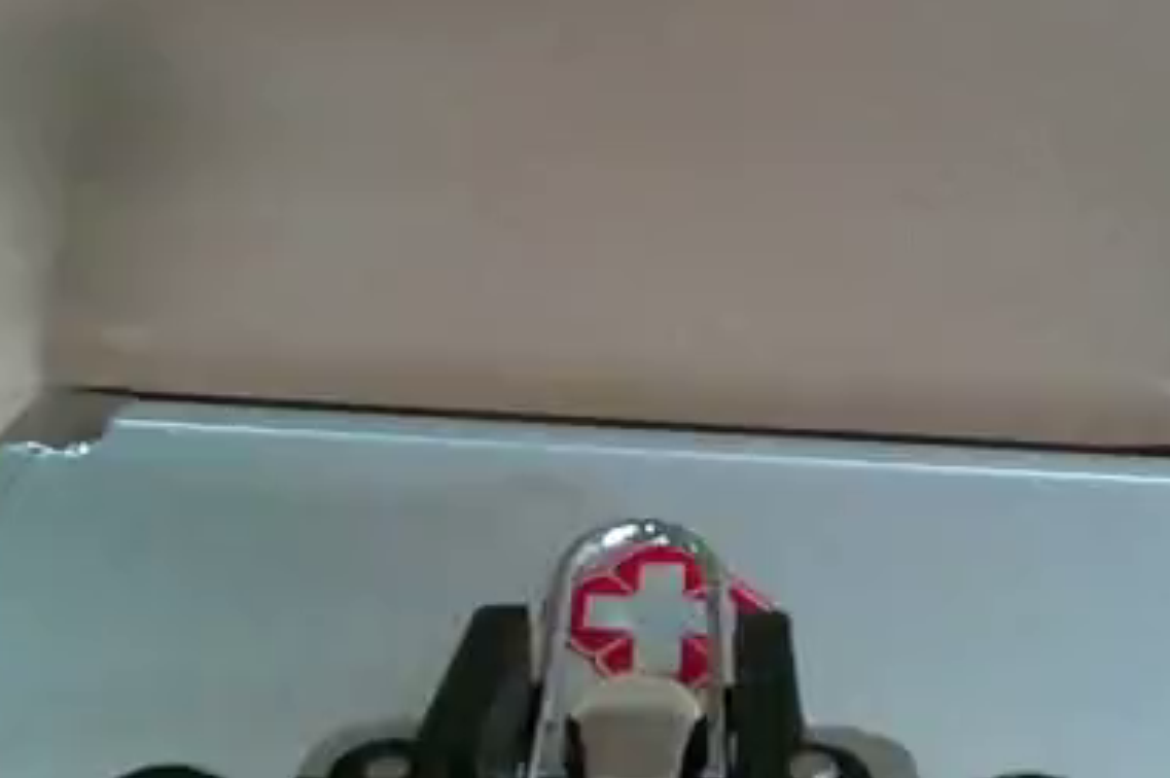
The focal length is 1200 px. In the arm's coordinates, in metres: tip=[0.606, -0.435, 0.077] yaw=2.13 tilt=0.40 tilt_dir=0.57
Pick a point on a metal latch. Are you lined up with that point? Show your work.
Metal latch: pixel (625, 761)
Where the gripper would land: (636, 674)
Gap right in the image ≈ -0.001 m
Gap up in the image ≈ -0.001 m
Image right, in the arm's axes = (cos(yaw), sin(yaw)) = (cos(2.13), sin(2.13)) = (-0.531, 0.848)
Image up, in the arm's axes = (-sin(yaw), cos(yaw)) = (-0.848, -0.531)
Move = gap right * image right + gap up * image up = -0.001 * (-0.531, 0.848) + (-0.001) * (-0.848, -0.531) = (0.001, 0.000) m
Target = tip + move = (0.606, -0.435) + (0.001, 0.000) = (0.607, -0.435) m
Distance to move = sqrt(0.001^2 + 0.000^2) = 0.001 m
Lined up (within 0.02 m)? 0.001 < 0.02, so yes
